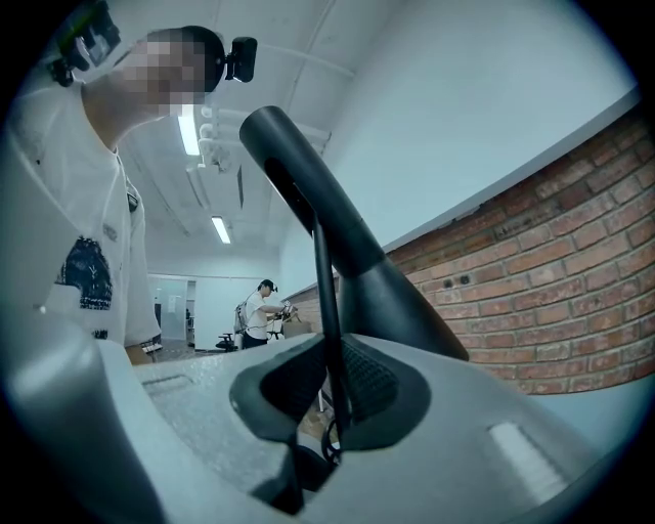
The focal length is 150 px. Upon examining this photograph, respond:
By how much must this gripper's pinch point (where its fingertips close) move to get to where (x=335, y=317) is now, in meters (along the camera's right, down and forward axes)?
(0.010, -0.010, 0.002)

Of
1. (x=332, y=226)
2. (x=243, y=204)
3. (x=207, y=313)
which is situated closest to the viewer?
(x=332, y=226)

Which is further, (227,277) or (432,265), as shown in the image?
(227,277)

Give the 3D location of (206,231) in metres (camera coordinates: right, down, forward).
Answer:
(-3.153, -0.702, 3.284)

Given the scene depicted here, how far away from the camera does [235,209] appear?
239.3cm

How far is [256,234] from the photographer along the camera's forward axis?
359.9 cm

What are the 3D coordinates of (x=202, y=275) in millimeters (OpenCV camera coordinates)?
(-3380, 432, 3385)

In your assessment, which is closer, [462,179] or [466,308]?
[462,179]

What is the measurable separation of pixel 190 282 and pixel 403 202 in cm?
499.8

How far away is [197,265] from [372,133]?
4.715m

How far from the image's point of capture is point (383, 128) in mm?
679

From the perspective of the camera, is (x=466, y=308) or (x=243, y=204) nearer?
(x=466, y=308)

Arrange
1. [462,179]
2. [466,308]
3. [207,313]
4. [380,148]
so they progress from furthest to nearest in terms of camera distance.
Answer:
[207,313], [380,148], [466,308], [462,179]

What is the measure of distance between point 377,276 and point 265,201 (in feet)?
9.437

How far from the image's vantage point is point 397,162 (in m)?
0.613

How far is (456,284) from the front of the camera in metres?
0.496

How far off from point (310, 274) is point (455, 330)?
1.420 metres

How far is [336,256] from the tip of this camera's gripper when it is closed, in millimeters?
60

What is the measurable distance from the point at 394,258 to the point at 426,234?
217 mm

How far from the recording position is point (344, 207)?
0.118 m

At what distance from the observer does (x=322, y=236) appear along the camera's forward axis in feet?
0.386

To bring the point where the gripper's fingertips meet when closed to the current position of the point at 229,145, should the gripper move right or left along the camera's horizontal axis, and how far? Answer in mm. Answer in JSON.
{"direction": "left", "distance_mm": 1094}

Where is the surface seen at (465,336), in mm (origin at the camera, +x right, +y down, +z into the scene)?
(507, 289, 437)

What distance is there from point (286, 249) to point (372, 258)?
324.7 centimetres

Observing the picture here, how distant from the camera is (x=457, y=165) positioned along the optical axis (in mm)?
372

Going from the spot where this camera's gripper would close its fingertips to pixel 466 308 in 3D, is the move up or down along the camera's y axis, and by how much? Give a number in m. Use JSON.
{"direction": "down", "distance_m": 0.130}

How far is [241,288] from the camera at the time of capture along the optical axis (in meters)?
3.704
